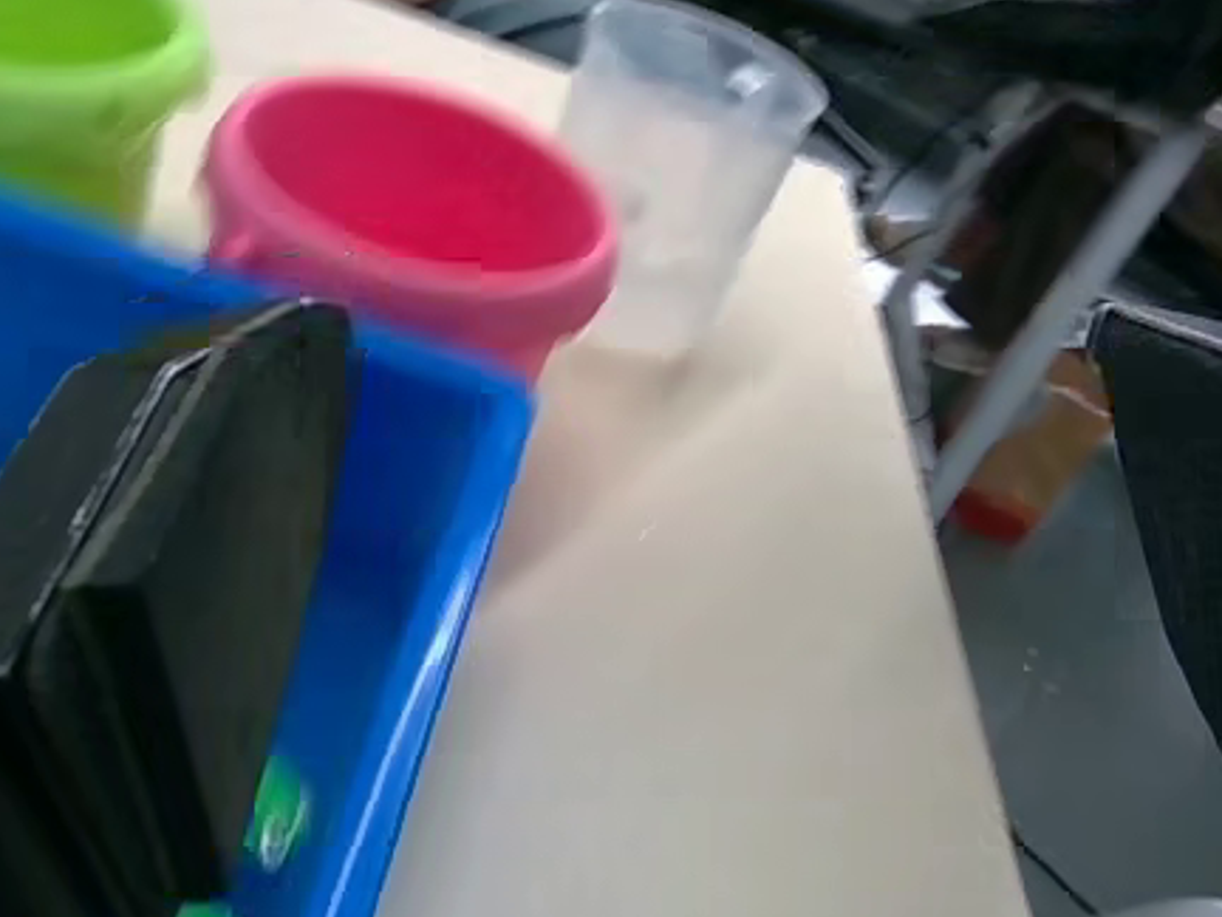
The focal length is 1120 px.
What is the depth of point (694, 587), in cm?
36.1
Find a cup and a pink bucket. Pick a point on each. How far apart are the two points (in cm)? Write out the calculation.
Cup: at (691, 117), depth: about 38.8 cm
Pink bucket: at (513, 253), depth: about 35.8 cm
Difference across the image: about 7.7 cm
Depth difference = 38.8 - 35.8 = 3.0 cm
Straight-line distance = sqrt(difference across the image^2 + depth difference^2) = sqrt(7.7^2 + 3.0^2) = 8.3 cm
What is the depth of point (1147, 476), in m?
0.091
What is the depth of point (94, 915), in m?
0.065
